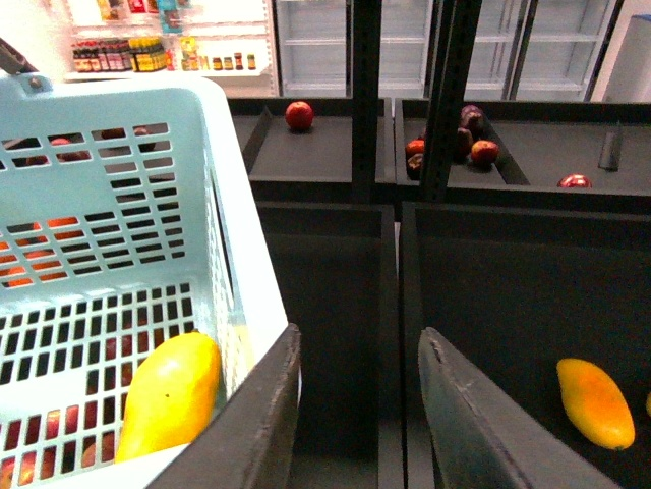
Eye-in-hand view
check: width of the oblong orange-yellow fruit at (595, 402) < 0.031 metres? no
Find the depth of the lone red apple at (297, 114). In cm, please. approx. 143.2 centimetres
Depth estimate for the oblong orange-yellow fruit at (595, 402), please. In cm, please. approx. 48.3 centimetres
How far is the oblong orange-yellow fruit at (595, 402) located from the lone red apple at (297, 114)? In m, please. approx. 1.232 metres
